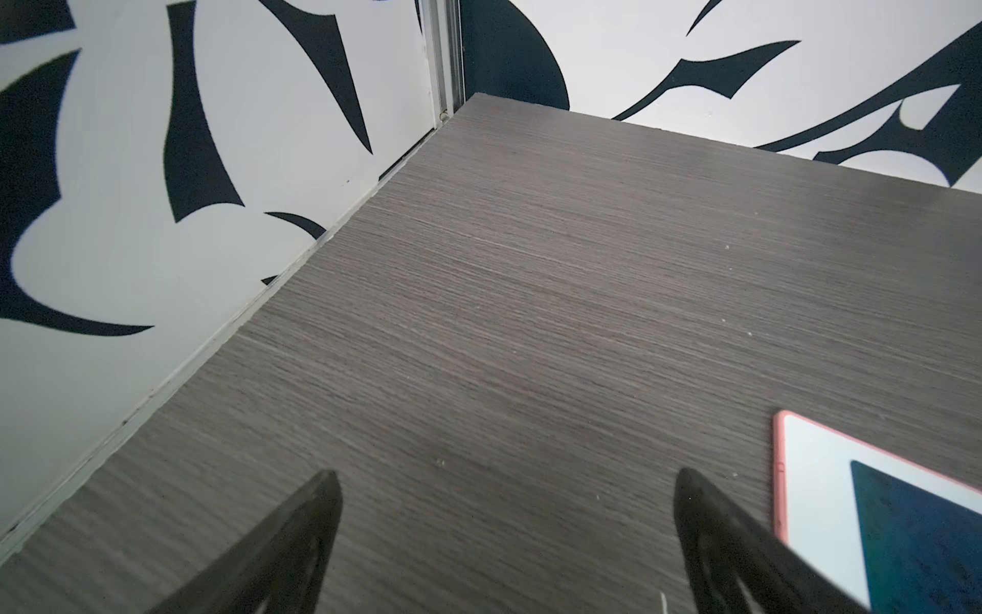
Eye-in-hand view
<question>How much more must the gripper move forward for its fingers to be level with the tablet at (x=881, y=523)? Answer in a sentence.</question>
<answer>The remaining forward travel before the fingers are even with the tablet at (x=881, y=523) is 0.026 m.</answer>
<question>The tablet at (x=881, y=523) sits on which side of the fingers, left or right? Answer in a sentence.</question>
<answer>In the photo, the tablet at (x=881, y=523) is found to the right of the gripper.</answer>
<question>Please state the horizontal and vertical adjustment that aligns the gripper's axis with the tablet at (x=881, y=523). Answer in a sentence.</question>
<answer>The gripper should go 0.162 m to the right and 0.056 m down.</answer>
